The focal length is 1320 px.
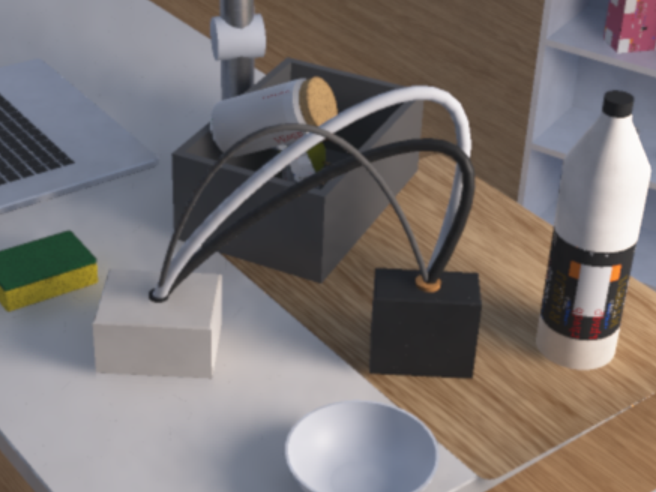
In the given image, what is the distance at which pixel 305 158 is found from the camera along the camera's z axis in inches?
64.70

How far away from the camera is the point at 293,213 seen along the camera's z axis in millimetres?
1523

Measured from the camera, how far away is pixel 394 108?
68.48 inches

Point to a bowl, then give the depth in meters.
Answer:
(362,456), 1.308 meters

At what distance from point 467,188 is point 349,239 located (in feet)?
0.98

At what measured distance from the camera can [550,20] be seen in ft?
8.66

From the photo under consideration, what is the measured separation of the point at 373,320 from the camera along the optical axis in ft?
4.55

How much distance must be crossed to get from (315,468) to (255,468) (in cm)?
5.9

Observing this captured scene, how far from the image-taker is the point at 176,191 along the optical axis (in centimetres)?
158.5

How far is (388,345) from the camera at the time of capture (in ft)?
4.58

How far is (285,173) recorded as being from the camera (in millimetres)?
1656

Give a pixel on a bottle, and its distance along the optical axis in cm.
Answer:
(593, 239), 134.8 cm

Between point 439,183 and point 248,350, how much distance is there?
1.429 ft

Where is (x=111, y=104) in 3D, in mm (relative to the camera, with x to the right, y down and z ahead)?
(-311, -204, 1909)

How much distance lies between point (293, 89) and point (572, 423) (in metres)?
0.50

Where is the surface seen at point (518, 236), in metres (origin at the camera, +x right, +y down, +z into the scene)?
(0.240, -0.012, 1.659)

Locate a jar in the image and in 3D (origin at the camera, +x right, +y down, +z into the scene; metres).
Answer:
(269,111), at (-0.069, -0.158, 1.554)

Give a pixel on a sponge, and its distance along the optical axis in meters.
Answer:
(39, 270), 1.499 meters
